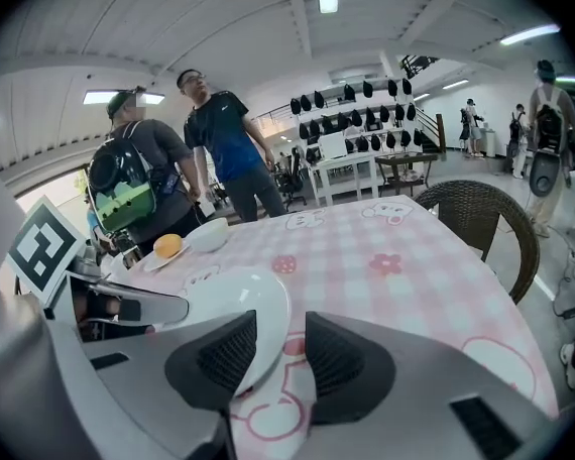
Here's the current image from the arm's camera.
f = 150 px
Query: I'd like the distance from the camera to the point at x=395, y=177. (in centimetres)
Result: 155.9
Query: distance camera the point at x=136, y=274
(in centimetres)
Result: 32.0
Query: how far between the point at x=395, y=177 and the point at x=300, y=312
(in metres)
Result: 2.033
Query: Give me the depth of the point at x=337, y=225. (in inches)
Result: 9.9
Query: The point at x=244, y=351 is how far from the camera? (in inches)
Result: 3.2
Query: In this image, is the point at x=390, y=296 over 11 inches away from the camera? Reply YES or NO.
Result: NO
